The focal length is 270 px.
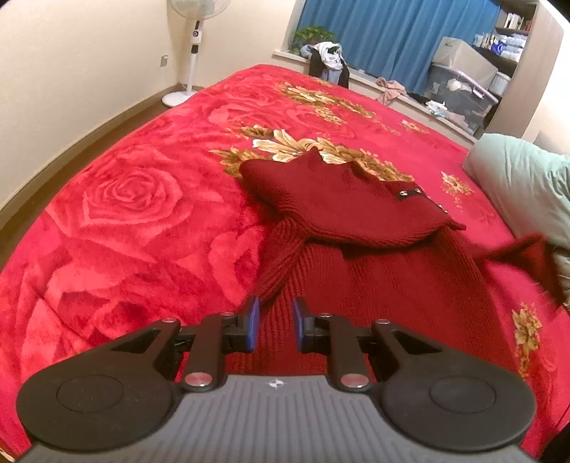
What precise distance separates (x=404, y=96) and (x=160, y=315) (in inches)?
87.40

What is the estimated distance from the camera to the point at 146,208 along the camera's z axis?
1.073ft

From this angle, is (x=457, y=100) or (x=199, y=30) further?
(x=457, y=100)

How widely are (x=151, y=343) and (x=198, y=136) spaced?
1.607ft

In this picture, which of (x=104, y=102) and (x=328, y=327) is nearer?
(x=328, y=327)

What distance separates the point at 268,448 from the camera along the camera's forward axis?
3.9cm

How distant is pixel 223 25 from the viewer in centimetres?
142.8

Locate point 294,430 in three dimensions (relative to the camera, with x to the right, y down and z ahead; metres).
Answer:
(0.003, 0.039, 0.044)

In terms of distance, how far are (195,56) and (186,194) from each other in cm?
176.0

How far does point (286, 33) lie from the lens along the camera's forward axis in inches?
61.15

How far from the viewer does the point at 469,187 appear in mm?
851

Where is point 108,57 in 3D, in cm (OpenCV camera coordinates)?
(-92.1, -98.4, 96.3)

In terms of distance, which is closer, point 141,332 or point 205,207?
point 141,332

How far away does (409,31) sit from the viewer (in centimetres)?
169.2

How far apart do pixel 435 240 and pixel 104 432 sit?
44.7 cm

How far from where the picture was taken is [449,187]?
74.6cm

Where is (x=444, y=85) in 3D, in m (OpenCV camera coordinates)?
(1.436, -1.324, 1.683)

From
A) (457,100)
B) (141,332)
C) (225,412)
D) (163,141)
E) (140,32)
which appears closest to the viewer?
(225,412)

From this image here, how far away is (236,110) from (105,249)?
0.532m

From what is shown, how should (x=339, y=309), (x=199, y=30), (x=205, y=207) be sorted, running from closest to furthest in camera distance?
(x=339, y=309)
(x=205, y=207)
(x=199, y=30)

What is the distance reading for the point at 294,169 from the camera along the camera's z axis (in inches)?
16.10

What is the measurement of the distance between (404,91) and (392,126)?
3.701 feet

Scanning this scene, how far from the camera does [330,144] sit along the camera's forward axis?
2.102 ft
